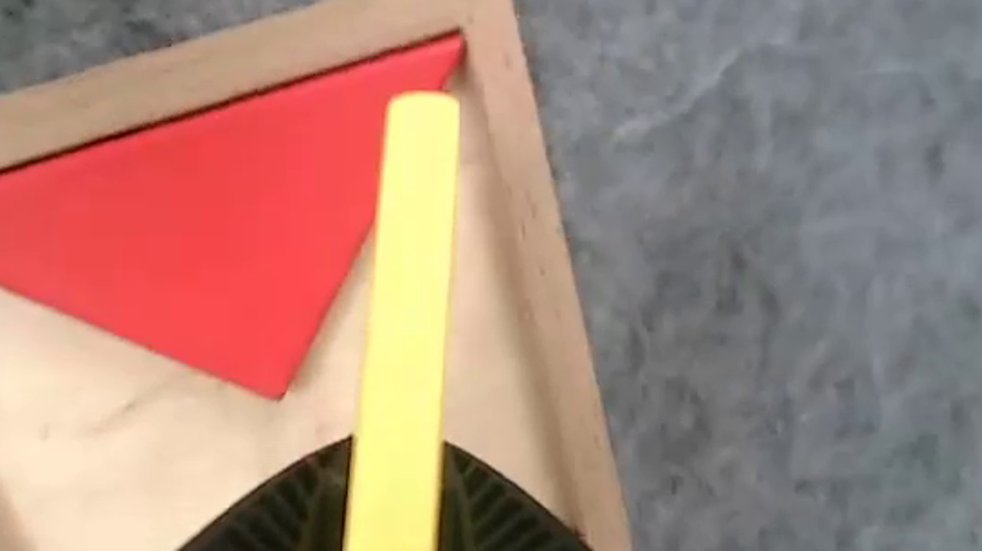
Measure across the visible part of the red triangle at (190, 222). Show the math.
True size: about 4.8 cm
Edge pixels: (160, 125), (240, 383)
Size in pixels = sqrt((240 - 160)^2 + (383 - 125)^2) = 270 px
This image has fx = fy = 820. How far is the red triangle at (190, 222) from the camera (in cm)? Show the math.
Depth = focal length * true size / size in pixels = 820 * 4.8 / 270 = 14.6 cm
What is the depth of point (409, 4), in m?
0.145
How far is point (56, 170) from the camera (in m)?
0.137
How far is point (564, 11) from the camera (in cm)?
15.8
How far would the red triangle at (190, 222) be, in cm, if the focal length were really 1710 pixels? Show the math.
Depth = focal length * true size / size in pixels = 1710 * 4.8 / 270 = 30.4 cm
